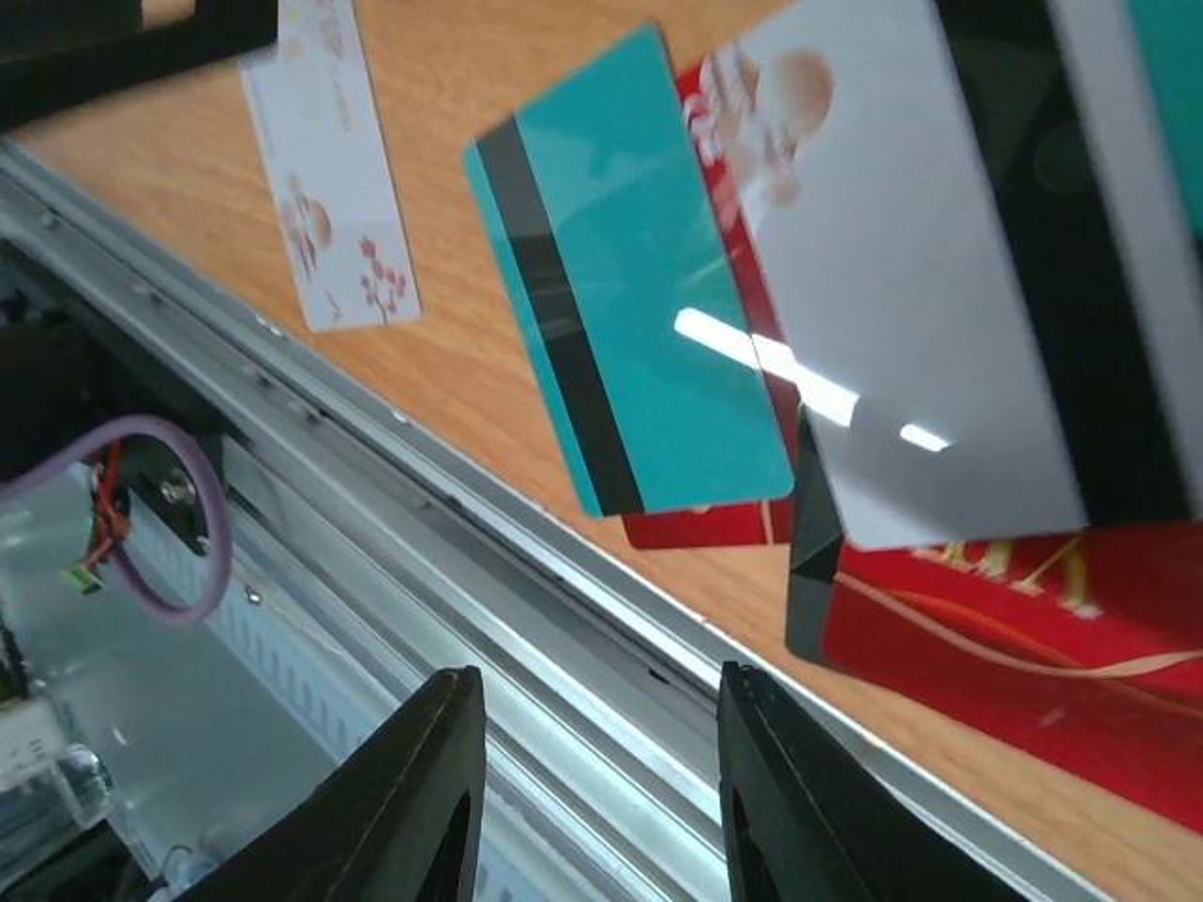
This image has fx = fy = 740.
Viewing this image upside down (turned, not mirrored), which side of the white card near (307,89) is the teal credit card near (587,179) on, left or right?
Left.
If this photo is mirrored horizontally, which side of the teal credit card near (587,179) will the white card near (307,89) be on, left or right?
Right.
